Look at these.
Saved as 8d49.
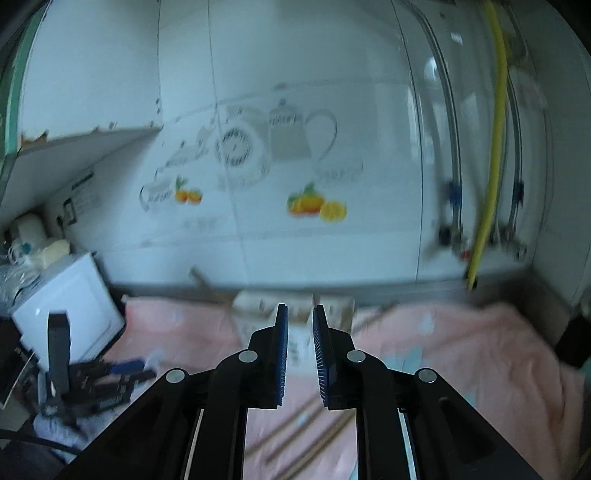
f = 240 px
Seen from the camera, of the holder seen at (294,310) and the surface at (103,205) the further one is the surface at (103,205).
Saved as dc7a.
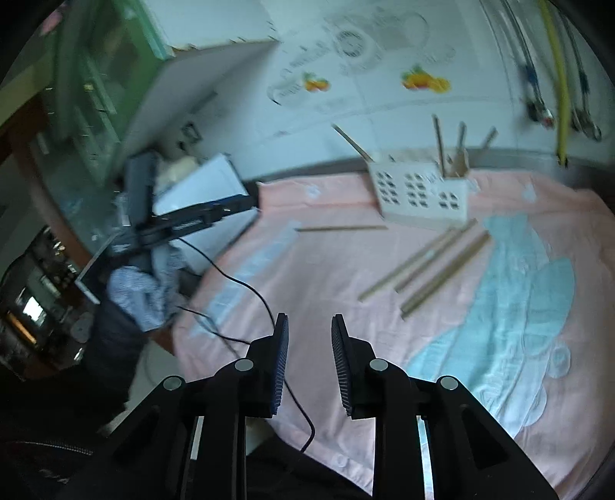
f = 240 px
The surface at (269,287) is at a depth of 0.459 m.
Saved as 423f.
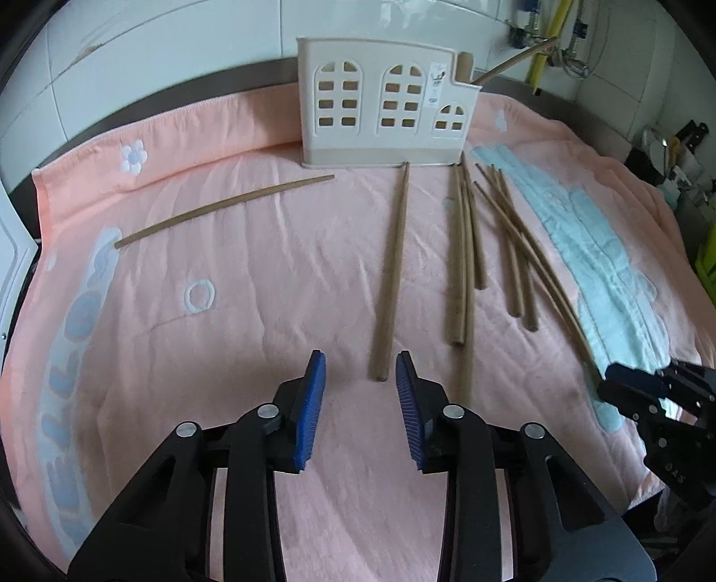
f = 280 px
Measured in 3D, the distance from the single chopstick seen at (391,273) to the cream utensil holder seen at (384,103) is 0.171 m.
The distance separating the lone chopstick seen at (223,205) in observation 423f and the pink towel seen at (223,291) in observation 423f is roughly 0.103 m.
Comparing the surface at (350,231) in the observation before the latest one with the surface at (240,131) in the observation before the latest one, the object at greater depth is the surface at (240,131) in the observation before the latest one.
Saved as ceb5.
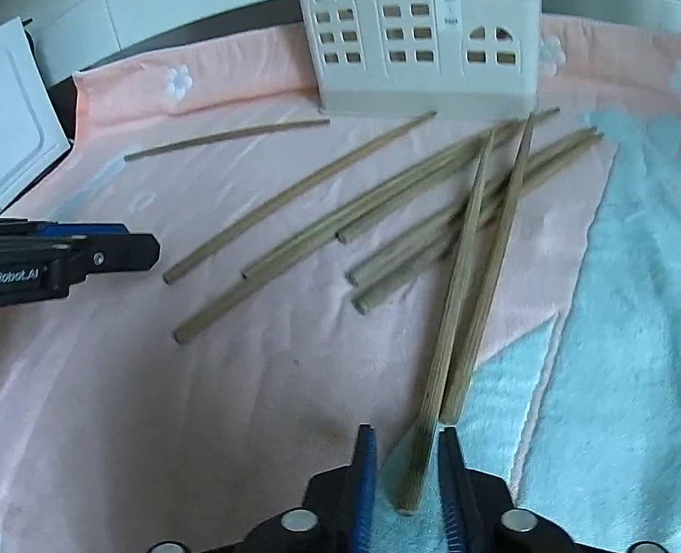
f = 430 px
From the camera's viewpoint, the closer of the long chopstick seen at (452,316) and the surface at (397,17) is the long chopstick seen at (452,316).
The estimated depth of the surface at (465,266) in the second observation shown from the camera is 0.318 m.
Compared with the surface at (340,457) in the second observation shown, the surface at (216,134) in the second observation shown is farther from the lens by 0.486 m.
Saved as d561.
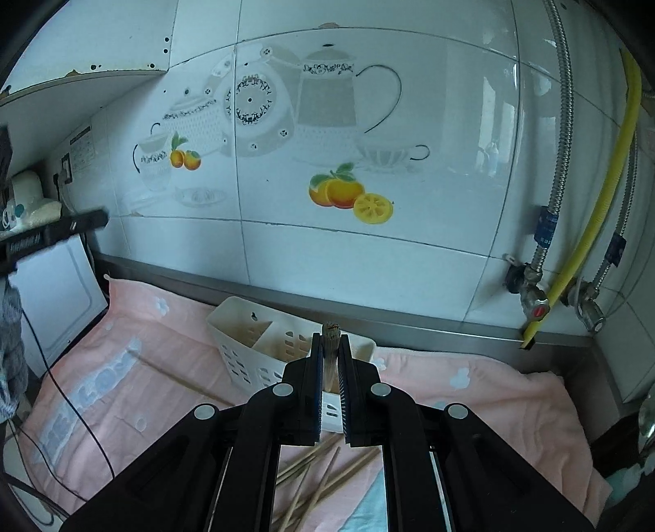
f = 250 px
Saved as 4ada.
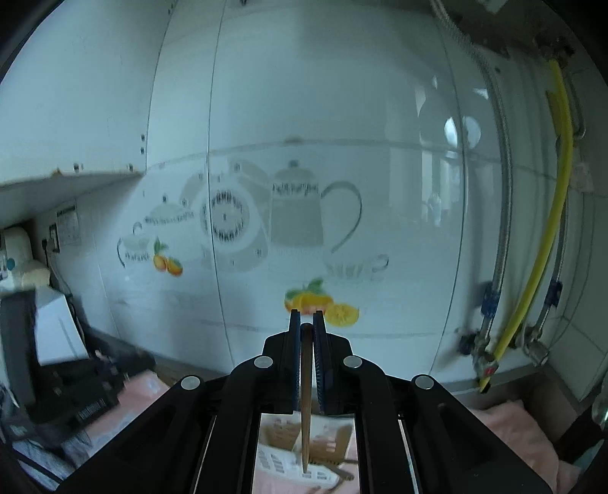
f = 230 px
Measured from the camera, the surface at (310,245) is 0.283 m away.
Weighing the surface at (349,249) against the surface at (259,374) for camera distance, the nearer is the surface at (259,374).
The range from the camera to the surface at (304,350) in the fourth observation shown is 0.174 m.
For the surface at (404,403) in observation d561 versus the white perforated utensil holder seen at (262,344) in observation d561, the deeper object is the white perforated utensil holder seen at (262,344) in observation d561.
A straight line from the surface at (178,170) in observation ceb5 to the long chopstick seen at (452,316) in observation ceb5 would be 0.287 m long.
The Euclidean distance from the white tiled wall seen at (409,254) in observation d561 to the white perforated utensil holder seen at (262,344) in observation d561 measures 0.209 m.
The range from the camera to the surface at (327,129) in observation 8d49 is 0.338 m.
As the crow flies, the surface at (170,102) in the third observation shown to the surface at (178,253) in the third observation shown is 0.207 m.
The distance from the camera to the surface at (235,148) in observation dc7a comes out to 0.699 m.
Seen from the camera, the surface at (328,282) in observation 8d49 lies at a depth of 0.442 m.
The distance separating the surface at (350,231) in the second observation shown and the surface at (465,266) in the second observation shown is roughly 0.251 m.
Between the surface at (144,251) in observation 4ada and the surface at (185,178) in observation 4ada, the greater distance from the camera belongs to the surface at (144,251) in observation 4ada.
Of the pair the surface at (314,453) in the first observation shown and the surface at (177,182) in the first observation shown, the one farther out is the surface at (177,182) in the first observation shown.
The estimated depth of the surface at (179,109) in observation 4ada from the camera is 0.257 m.
